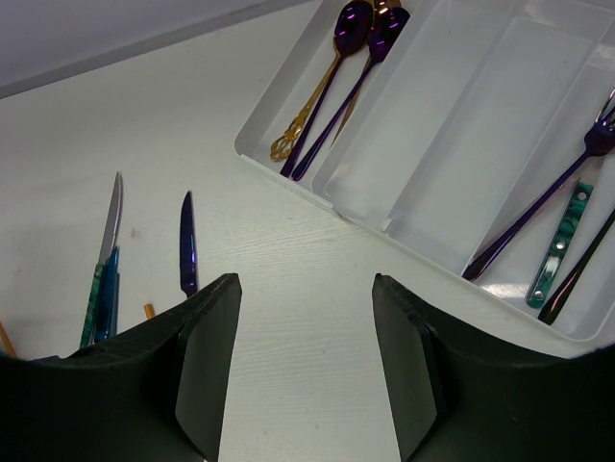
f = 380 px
What's the depth of the white cutlery tray at (483, 100) in this frame? Answer in a sentence. It's roughly 36.7cm from the lens.
What's the depth of the teal knife at (113, 216) in this frame? Answer in a sentence. It's roughly 47.6cm from the lens.
lateral offset of the teal knife at (113, 216) from the gripper fingers? Answer in a sentence. My estimate is 24.3cm left.
Left or right of the gripper: the white cutlery tray at (483, 100)? Tell me briefly. From what I can see, right.
